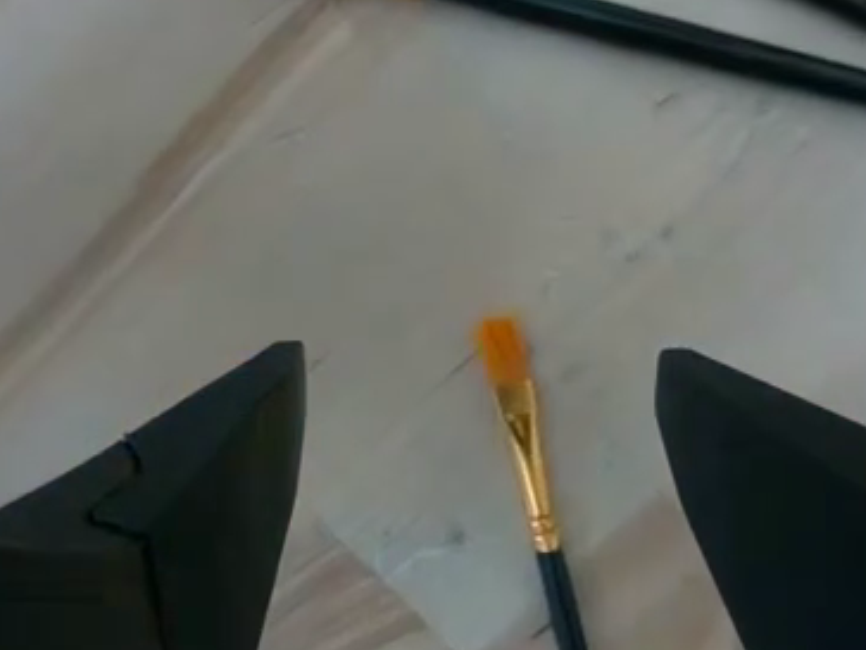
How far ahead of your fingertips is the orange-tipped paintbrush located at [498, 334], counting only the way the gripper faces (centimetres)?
2.2
